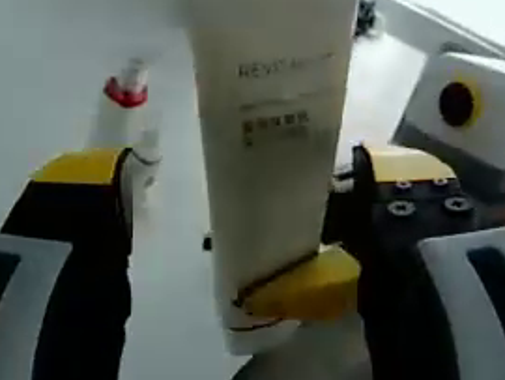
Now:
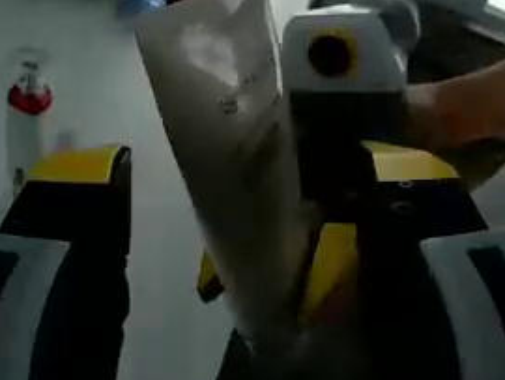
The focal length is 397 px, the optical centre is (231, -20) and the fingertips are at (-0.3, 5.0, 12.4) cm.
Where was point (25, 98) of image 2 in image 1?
[120, 91]
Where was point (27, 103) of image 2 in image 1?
[121, 96]
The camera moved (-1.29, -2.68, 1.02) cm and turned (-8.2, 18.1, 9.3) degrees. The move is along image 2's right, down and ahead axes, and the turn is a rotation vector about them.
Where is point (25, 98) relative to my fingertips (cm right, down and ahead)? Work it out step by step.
Match in image 1: (120, 91)
Lens distortion: too large to triangulate
Estimated depth ≈ 30.8 cm
Right of the camera ≈ -18.5 cm
Down from the camera ≈ 10.5 cm
Offset = (right, down, depth) − fingertips = (-18.5, 10.5, 30.8) − (-0.3, 5.0, 12.4) = (-18.2, 5.5, 18.4) cm
Is that point where the fingertips would close? no
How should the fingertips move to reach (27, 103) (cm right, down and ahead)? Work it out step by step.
Match in image 1: (121, 96)
Lens distortion: too large to triangulate
Estimated depth ≈ 30.7 cm
Right of the camera ≈ -18.3 cm
Down from the camera ≈ 11.0 cm
Offset = (right, down, depth) − fingertips = (-18.3, 11.0, 30.7) − (-0.3, 5.0, 12.4) = (-18.0, 6.0, 18.3) cm
Is that point where the fingertips would close? no
